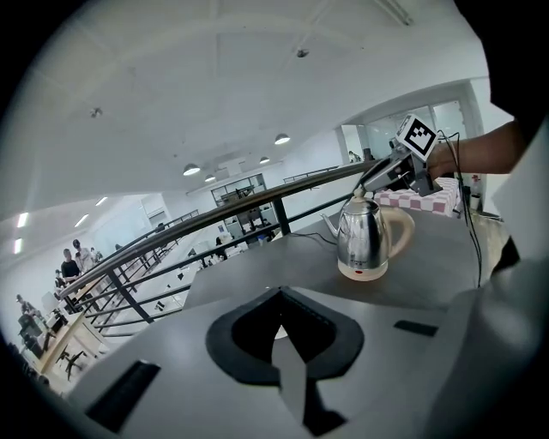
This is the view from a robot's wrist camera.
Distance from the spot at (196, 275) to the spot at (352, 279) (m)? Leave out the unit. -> 0.698
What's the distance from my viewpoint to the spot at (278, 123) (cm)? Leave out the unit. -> 365.6
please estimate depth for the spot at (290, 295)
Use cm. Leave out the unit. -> 9.2
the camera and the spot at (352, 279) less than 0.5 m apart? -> yep
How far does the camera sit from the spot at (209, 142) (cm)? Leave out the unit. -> 373.7
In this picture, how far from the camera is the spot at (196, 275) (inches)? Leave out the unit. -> 23.1
